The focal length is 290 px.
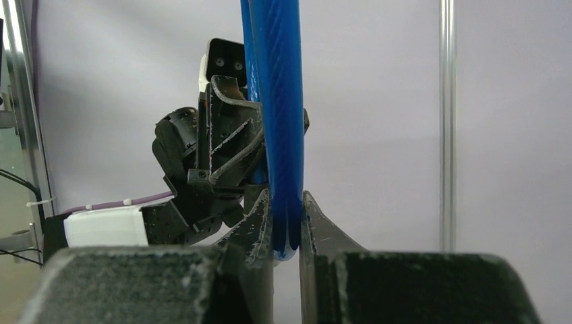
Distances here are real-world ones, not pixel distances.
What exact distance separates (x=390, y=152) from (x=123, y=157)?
2.218 ft

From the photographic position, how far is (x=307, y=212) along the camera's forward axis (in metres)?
0.109

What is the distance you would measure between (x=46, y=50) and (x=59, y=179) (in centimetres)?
26.3

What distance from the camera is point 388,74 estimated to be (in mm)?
792

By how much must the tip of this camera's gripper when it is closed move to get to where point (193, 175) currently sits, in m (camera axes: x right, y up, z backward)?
(-0.070, 0.008, -0.066)

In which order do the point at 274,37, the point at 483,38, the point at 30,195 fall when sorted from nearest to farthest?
the point at 274,37, the point at 30,195, the point at 483,38

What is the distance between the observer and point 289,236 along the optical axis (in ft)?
0.377

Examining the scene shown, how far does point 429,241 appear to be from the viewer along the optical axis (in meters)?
0.883

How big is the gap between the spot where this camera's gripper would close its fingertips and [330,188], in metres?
0.641

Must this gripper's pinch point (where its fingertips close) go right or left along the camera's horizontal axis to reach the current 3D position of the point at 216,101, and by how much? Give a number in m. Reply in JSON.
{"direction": "left", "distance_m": 0.058}

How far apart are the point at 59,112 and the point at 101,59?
14.0 centimetres

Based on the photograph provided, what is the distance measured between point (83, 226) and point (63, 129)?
318 mm

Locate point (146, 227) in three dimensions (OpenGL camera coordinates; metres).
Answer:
(-0.164, -0.076, -0.335)

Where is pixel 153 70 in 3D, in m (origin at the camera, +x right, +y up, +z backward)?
(-0.297, 0.202, -0.635)

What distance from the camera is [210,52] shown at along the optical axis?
268 mm

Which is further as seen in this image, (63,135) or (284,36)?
(63,135)

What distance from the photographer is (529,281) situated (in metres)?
0.679

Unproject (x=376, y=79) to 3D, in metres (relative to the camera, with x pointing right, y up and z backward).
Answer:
(0.237, 0.223, -0.784)

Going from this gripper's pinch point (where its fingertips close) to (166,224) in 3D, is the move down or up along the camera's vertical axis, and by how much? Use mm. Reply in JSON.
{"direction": "down", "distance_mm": 50}

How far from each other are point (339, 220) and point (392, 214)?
0.552 feet

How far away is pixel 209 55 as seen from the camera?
10.56 inches

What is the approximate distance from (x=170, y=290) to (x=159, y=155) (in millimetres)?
329

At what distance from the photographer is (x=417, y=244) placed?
2.859 feet

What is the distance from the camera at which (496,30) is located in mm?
700

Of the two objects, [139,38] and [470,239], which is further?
[470,239]

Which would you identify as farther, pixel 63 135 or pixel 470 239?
pixel 470 239

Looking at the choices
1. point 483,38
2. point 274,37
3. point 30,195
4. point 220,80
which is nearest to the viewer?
point 274,37
